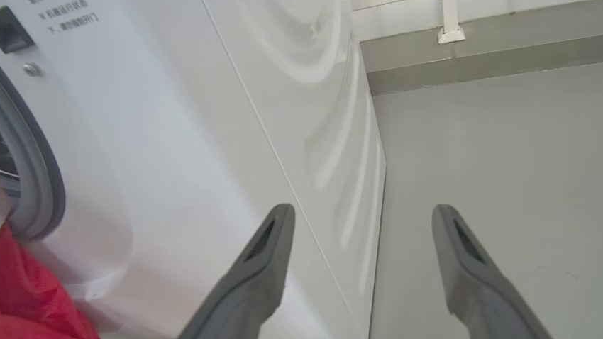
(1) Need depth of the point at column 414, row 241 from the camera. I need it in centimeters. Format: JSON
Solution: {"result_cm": 59.7}
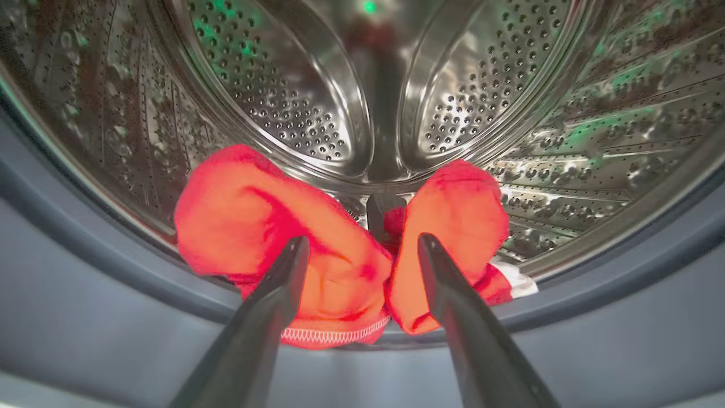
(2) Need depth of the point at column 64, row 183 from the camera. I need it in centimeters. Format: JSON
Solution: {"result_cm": 13.4}
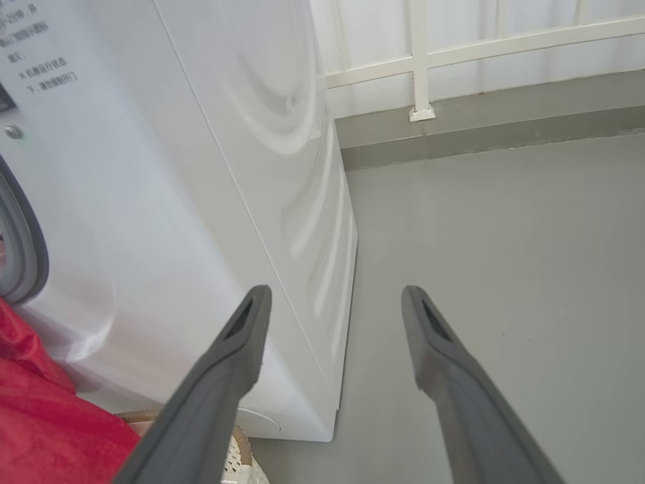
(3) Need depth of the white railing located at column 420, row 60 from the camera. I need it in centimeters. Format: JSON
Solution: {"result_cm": 99.0}
